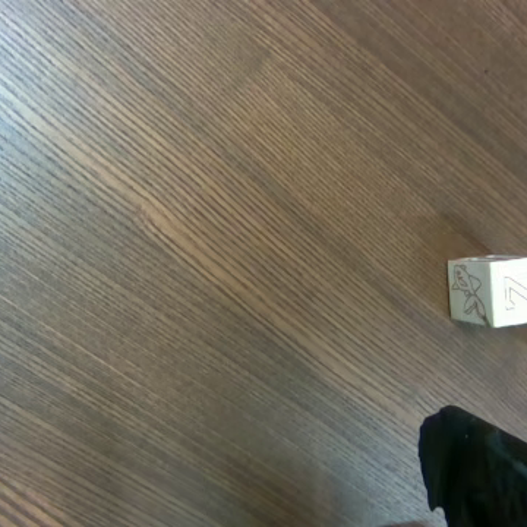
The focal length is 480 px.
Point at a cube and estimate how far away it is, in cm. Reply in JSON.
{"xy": [494, 283], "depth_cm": 21.2}
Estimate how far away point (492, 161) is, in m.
0.246
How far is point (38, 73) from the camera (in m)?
0.201
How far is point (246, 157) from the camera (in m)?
0.220
